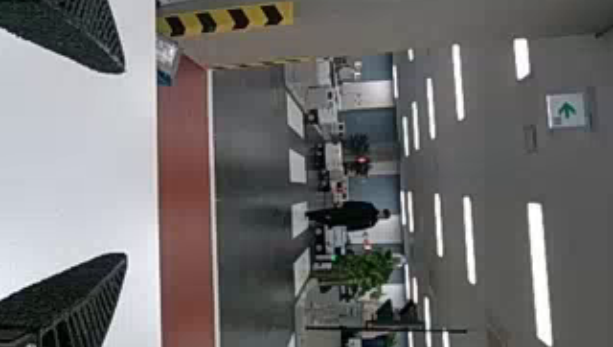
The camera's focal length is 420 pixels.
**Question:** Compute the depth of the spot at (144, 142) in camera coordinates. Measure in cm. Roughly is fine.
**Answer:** 58

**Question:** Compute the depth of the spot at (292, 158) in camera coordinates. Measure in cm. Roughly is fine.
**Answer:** 718

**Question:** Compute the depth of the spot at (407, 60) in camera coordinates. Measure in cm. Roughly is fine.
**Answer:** 1029

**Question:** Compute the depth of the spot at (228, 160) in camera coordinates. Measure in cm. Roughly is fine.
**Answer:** 372

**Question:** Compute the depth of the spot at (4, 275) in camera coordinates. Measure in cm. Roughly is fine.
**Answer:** 34

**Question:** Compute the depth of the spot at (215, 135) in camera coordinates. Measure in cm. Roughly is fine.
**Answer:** 340

